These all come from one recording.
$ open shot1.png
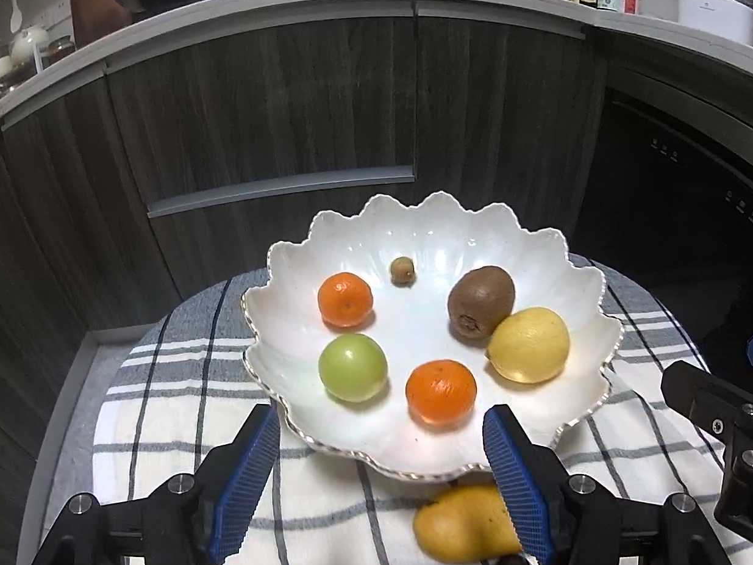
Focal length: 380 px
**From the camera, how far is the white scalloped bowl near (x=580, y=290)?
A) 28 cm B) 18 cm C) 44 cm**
A)

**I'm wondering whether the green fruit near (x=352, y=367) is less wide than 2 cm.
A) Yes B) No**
B)

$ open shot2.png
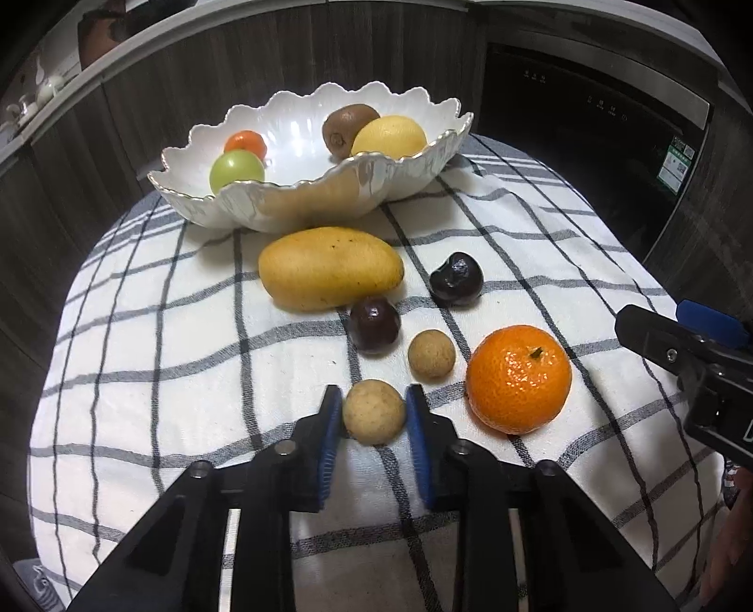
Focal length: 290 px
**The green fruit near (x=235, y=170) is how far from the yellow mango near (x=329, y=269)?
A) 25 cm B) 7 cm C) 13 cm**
C)

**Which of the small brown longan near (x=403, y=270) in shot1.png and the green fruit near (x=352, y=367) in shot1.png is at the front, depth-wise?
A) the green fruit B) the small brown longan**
A)

